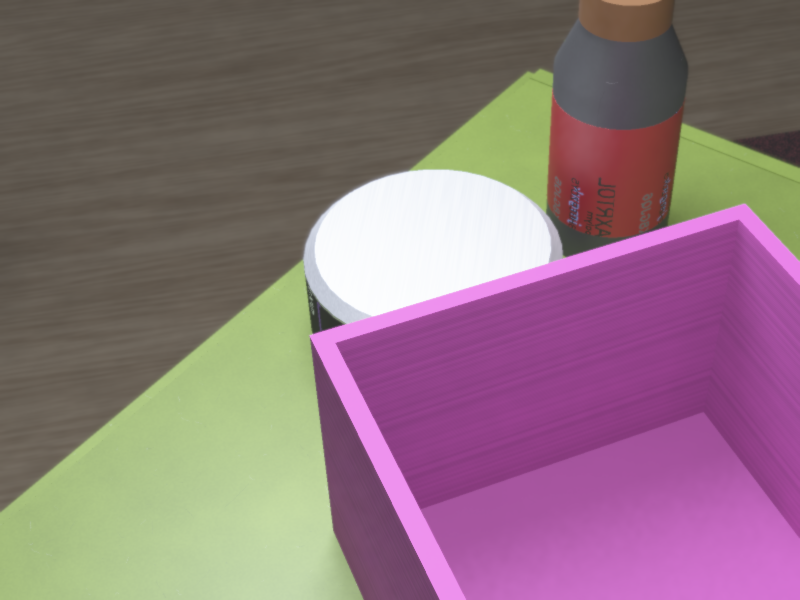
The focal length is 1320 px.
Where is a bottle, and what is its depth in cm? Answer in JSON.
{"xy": [615, 123], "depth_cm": 42.5}
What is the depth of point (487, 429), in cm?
37.8
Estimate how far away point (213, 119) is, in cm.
243.2
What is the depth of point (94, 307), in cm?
207.9
